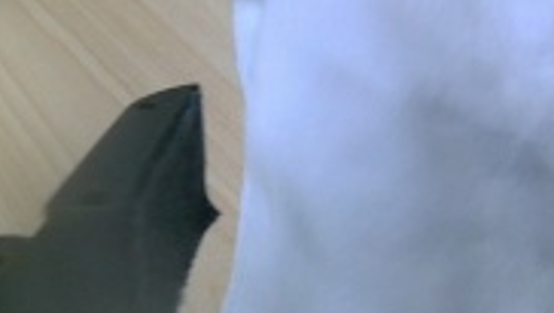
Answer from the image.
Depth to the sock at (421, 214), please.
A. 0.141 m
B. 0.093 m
A
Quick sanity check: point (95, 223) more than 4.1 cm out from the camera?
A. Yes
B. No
A
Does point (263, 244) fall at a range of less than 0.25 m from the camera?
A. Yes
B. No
A
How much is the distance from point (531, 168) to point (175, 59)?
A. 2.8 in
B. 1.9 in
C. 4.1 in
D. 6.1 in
C
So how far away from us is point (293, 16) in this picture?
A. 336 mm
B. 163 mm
B
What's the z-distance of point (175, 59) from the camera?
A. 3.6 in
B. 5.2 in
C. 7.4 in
C
